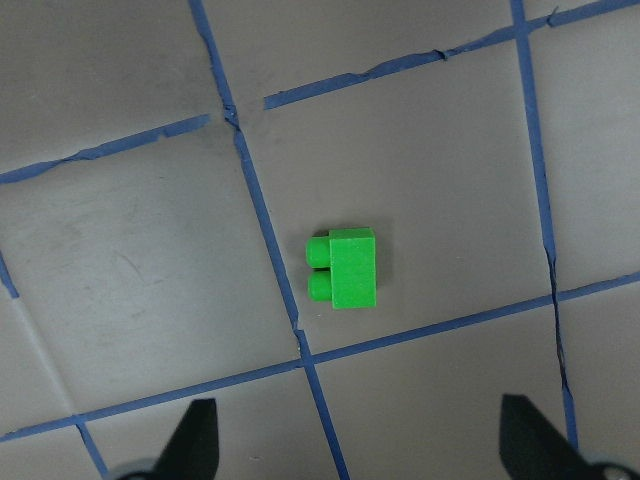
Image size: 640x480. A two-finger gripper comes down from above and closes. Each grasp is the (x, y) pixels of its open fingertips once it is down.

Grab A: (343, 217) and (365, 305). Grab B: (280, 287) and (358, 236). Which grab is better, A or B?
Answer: A

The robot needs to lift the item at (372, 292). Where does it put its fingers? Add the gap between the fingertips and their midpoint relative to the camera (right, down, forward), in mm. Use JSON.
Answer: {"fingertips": [[296, 266], [383, 262]], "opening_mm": 77, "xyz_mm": [16, 21, 410]}

